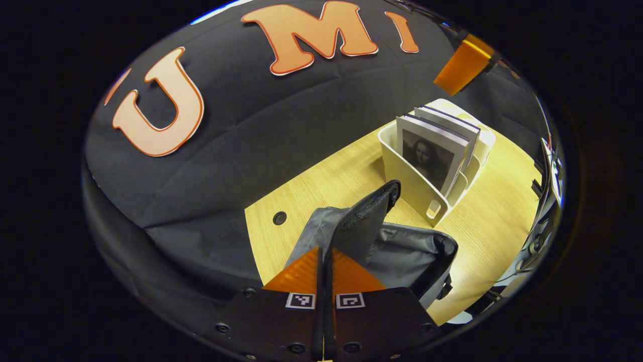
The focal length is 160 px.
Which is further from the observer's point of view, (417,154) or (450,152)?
(417,154)

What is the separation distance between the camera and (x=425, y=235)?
29.9 centimetres

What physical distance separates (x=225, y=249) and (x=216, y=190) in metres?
0.396

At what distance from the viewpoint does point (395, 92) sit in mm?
498

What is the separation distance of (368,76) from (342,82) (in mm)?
109

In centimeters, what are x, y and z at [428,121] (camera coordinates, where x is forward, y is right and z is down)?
(24.2, 21.4, -14.2)

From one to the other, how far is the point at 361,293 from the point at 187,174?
57.6 centimetres

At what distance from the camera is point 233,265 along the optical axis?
0.657m

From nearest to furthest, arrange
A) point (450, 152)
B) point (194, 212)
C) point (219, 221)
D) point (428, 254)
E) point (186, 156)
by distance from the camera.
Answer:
point (450, 152)
point (428, 254)
point (186, 156)
point (194, 212)
point (219, 221)

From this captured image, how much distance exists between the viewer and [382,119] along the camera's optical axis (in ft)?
1.955

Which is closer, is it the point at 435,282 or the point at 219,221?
the point at 435,282

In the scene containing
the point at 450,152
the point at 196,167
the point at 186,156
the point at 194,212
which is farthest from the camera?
the point at 194,212

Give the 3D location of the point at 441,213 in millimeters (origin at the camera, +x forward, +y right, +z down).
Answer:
(275, 265, 73)

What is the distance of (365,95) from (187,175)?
2.254ft

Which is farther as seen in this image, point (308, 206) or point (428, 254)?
point (308, 206)

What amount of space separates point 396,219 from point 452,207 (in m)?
0.174

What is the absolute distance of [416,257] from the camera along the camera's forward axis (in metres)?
0.286

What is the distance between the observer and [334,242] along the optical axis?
14.4 centimetres

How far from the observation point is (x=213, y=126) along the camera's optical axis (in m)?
0.343

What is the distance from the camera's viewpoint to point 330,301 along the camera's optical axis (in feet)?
0.206

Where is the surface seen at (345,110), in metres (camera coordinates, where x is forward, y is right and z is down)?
(0.493, 0.087, -0.290)

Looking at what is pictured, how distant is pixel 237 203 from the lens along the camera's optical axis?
0.611m

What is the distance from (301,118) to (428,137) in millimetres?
362
